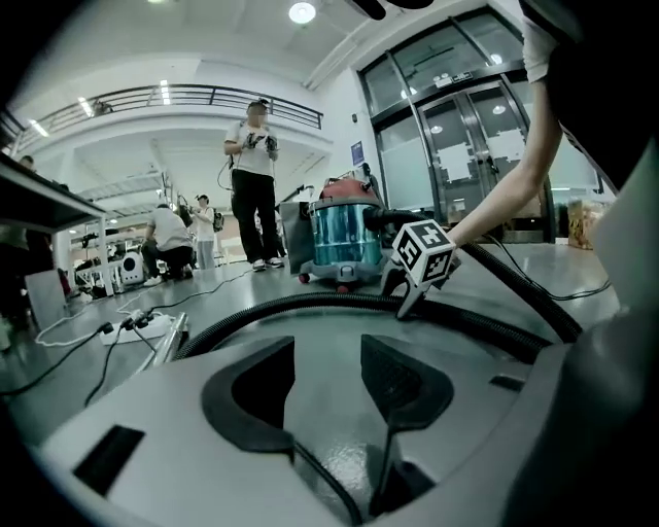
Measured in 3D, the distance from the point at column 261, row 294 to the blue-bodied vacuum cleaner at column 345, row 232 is 41.9 cm.
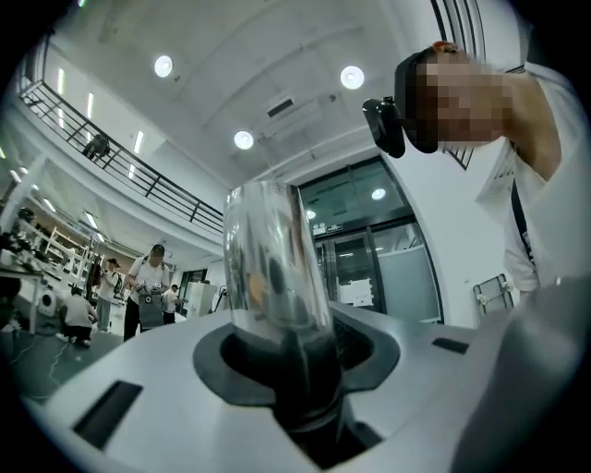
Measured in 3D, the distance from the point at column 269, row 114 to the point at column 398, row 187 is 325.3 cm.
